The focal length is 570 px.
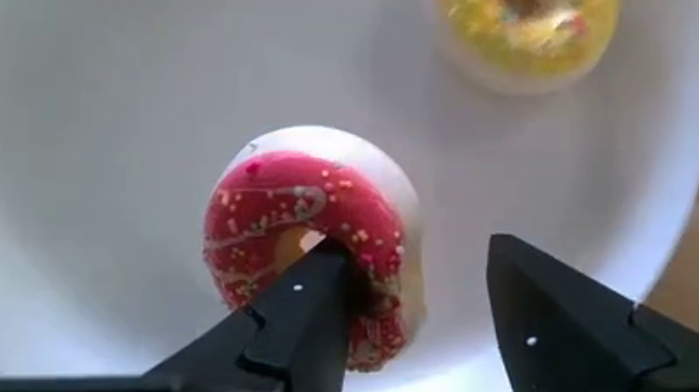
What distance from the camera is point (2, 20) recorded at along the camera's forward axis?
0.144 m

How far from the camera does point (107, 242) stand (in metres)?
0.141

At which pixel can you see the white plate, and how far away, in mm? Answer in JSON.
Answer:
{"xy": [13, 105], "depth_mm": 144}

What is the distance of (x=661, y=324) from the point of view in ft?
0.225

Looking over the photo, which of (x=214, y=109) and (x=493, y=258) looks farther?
(x=214, y=109)

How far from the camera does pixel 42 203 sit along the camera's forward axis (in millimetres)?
141

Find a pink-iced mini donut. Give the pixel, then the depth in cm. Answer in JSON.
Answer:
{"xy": [295, 221], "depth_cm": 10.0}

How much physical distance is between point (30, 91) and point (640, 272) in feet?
0.508

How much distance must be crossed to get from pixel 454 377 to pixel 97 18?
4.94 inches

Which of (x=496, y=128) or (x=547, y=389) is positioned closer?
(x=547, y=389)

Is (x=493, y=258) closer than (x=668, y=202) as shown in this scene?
Yes

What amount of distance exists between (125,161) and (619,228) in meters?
0.122

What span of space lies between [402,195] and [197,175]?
0.064m

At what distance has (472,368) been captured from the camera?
12.9 cm

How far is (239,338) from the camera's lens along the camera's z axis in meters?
0.067

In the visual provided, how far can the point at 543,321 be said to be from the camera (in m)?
0.080

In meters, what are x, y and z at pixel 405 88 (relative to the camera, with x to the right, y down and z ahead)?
(0.015, -0.028, 0.147)

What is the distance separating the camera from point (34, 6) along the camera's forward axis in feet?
0.479

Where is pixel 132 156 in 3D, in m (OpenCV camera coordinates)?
(-0.054, -0.010, 0.145)
